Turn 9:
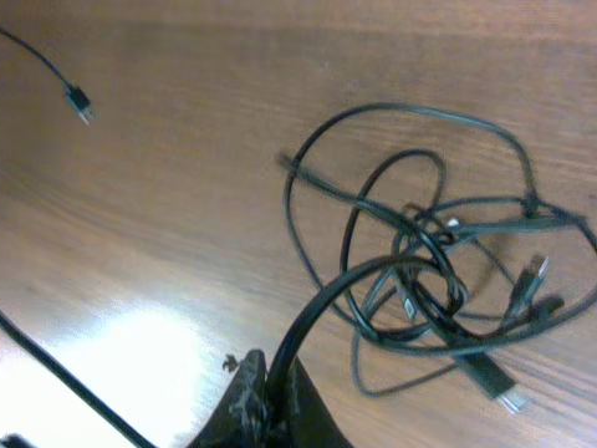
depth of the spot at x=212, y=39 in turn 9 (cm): 45.4
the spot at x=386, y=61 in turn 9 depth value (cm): 37.5
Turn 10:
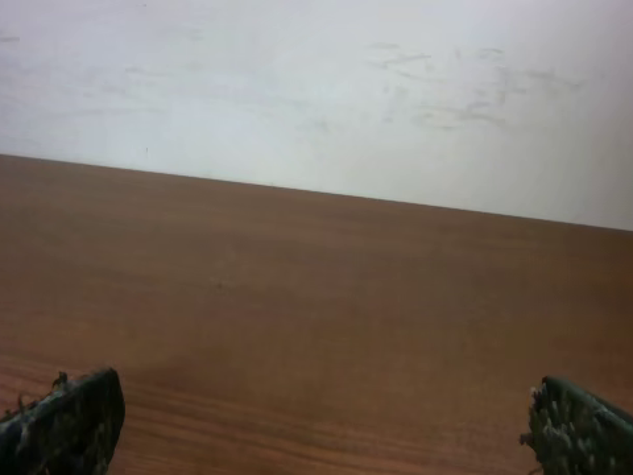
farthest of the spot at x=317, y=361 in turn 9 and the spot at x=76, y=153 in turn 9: spot at x=76, y=153 in turn 9
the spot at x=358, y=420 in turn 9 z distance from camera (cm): 36.1
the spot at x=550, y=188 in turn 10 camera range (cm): 57.9
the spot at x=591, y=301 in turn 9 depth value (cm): 30.3
